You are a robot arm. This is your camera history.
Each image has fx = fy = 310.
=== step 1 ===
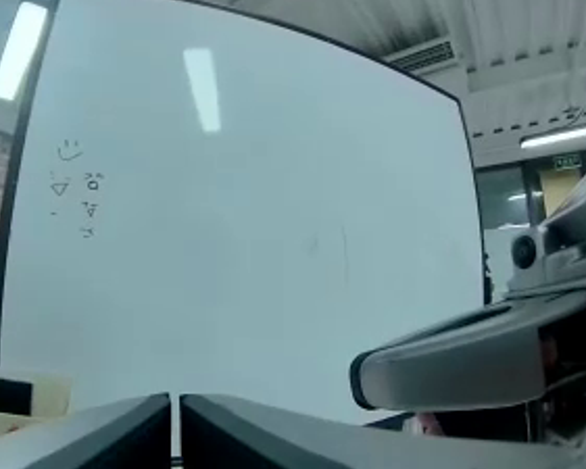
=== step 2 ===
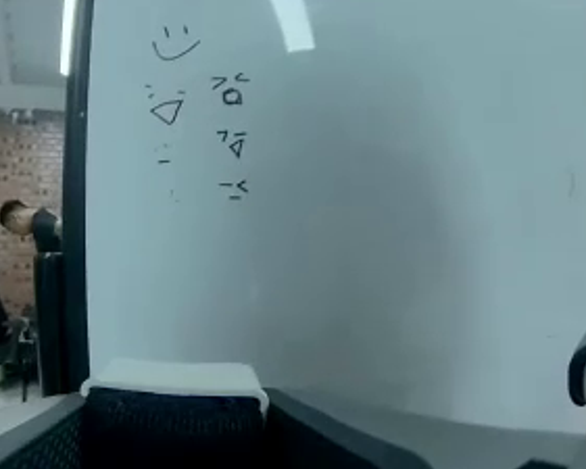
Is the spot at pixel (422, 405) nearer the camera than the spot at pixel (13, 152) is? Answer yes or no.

yes

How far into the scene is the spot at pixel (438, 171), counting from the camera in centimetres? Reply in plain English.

It's 28.6 cm away.

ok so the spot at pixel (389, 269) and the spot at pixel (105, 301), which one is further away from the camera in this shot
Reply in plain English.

The spot at pixel (389, 269) is farther.

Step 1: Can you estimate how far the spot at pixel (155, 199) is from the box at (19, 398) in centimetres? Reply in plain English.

It comes to 34.7 cm.

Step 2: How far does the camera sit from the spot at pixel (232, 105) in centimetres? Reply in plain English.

The spot at pixel (232, 105) sits about 23.7 cm away.

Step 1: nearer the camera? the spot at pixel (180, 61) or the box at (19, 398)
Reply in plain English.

I'd say the box at (19, 398).

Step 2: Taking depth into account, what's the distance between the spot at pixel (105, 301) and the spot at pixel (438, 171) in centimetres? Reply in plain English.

It's about 29.9 cm.

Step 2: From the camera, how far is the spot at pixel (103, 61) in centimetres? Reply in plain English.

20.8 cm or so.

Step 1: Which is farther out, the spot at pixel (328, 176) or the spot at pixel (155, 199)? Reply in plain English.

The more distant is the spot at pixel (328, 176).

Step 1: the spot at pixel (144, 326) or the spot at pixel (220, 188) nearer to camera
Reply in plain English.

The spot at pixel (144, 326).

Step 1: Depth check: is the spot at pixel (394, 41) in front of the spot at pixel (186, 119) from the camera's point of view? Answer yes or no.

no

